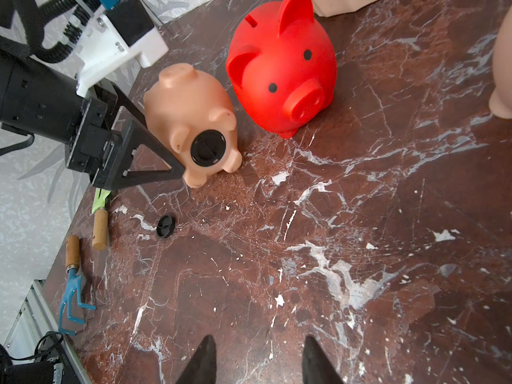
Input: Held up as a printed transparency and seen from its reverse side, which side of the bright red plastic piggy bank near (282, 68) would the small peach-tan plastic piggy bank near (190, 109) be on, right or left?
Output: Right.
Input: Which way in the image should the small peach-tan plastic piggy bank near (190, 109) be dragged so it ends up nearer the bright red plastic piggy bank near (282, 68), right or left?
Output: Right.
